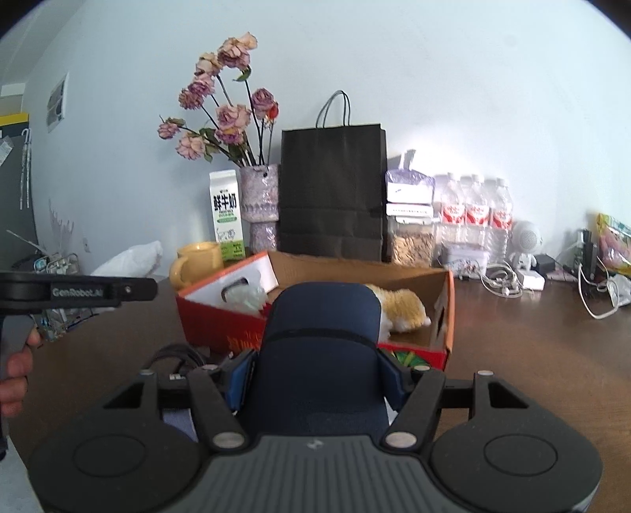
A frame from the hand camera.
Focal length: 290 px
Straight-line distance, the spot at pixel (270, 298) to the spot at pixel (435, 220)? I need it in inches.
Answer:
14.9 in.
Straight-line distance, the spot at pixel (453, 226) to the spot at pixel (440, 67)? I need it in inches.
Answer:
16.5 in.
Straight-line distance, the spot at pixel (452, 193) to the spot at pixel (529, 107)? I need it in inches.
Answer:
13.4 in.
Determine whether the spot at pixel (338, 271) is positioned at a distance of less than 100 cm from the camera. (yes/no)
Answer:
Yes.
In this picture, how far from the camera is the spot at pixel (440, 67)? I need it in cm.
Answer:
53.7 cm.
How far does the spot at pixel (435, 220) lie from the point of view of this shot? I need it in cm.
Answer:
58.1 cm.
